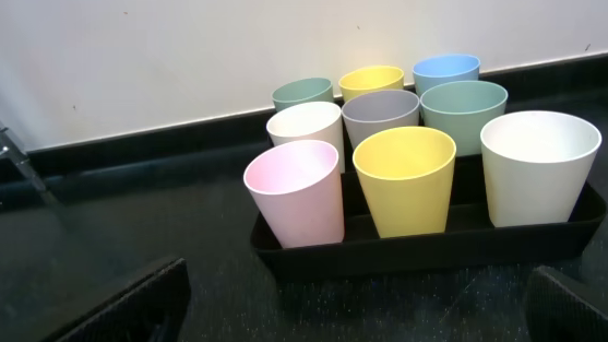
(1) Tell me whether the tray at pixel column 473, row 244 needs to go down or up in the image to reach the white cup at pixel column 540, row 144.
(A) down (B) up
Solution: (B)
(2) Is the yellow cup at pixel column 405, row 155 less than 8cm wide from edge to edge?
(A) Yes (B) No
Solution: (A)
(3) When the white cup at pixel column 540, row 144 is moved to the pink cup at pixel column 291, row 175, does it go right or left in the photo?
(A) left (B) right
Solution: (A)
(4) Left or right: which way does the pink cup at pixel column 291, row 175 travel to reach the tray at pixel column 473, row 244 in this shot?
(A) right (B) left
Solution: (A)
(5) With fingers that open to 3cm, is the pink cup at pixel column 291, row 175 too wide for the gripper to close around it?
(A) No (B) Yes
Solution: (B)
(6) For the pink cup at pixel column 291, row 175 to end up at the yellow cup at pixel column 405, row 155, does it shift right or left?
(A) right (B) left
Solution: (A)
